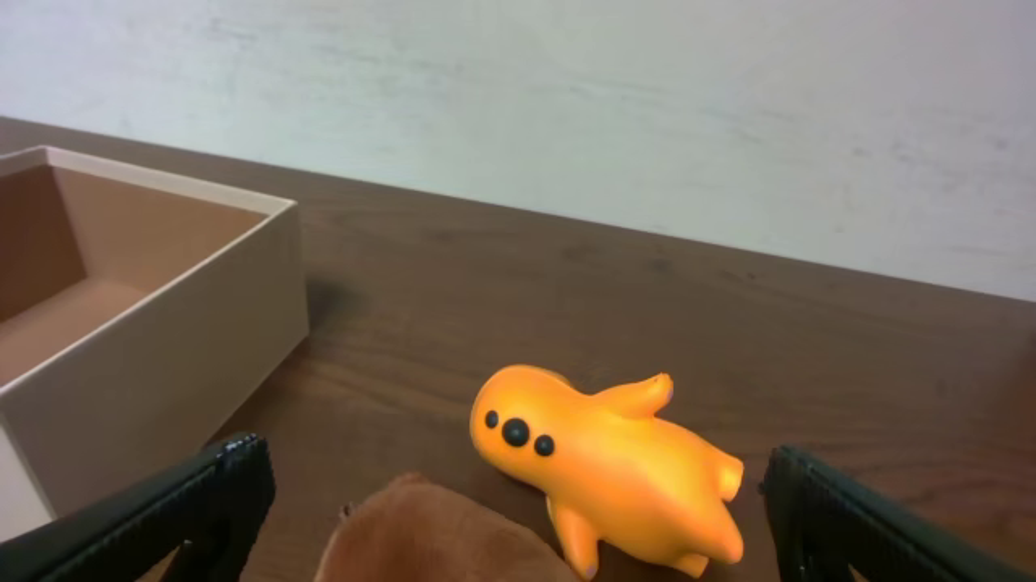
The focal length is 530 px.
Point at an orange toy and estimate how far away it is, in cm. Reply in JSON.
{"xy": [638, 482], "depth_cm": 23.5}
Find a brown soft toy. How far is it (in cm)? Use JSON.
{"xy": [423, 535], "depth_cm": 19.3}
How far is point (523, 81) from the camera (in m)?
0.548
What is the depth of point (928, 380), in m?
0.435
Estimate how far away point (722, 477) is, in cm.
24.5
